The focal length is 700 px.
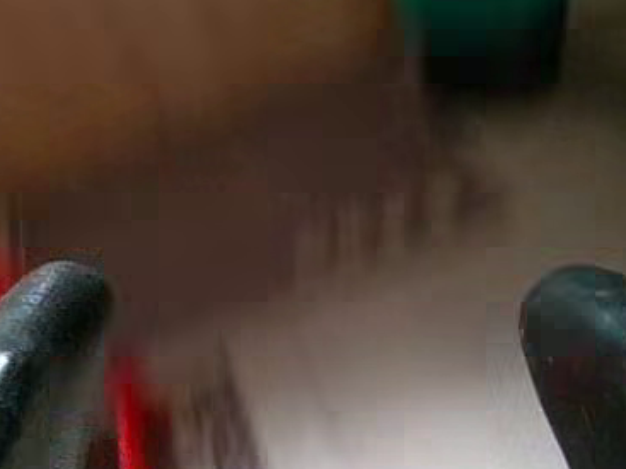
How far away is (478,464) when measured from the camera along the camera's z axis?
0.81 meters

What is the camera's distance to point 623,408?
0.247ft

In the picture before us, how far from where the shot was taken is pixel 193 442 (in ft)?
2.90

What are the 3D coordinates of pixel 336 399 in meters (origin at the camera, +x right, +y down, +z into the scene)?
(0.030, 0.212, 0.885)

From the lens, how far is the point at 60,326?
0.08m

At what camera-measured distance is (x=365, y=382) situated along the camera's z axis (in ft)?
2.93

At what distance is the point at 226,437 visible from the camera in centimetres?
87.9

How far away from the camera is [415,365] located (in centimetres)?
89.4

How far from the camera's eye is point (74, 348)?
8.3 centimetres

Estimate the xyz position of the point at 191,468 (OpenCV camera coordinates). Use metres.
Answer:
(-0.155, 0.298, 0.862)

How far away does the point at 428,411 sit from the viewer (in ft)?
2.80

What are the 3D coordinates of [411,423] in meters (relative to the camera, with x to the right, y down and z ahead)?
(0.121, 0.232, 0.849)
